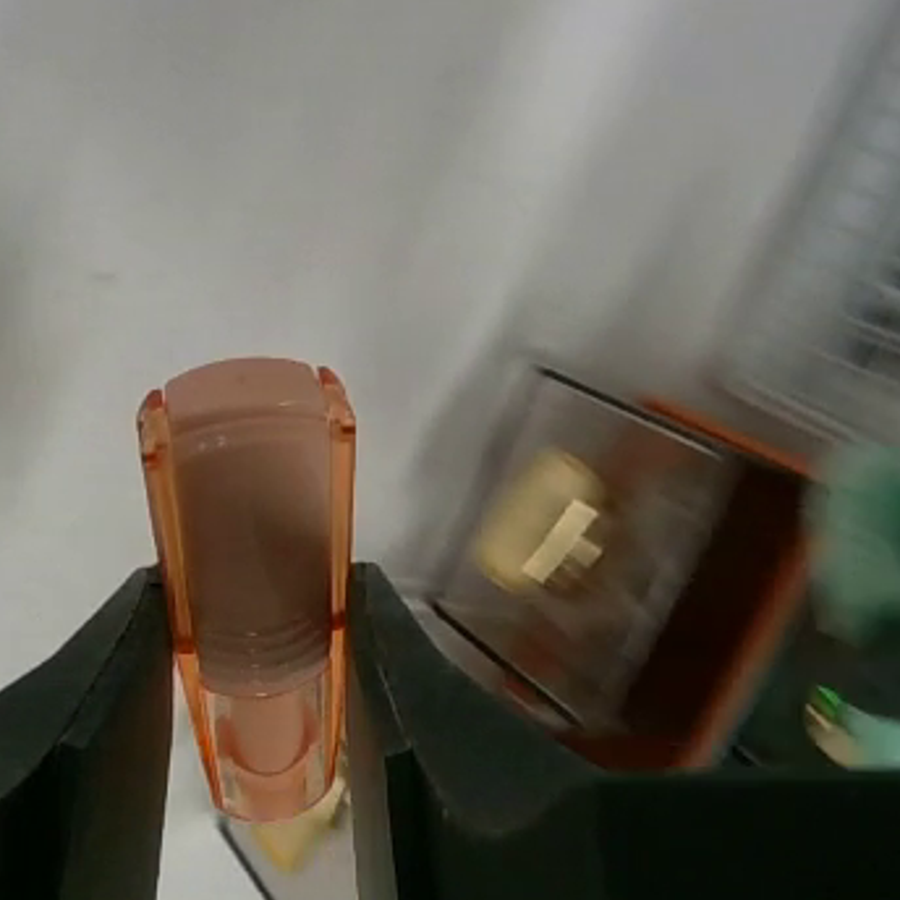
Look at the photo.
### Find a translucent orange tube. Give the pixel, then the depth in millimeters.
(x=247, y=519), 127 mm

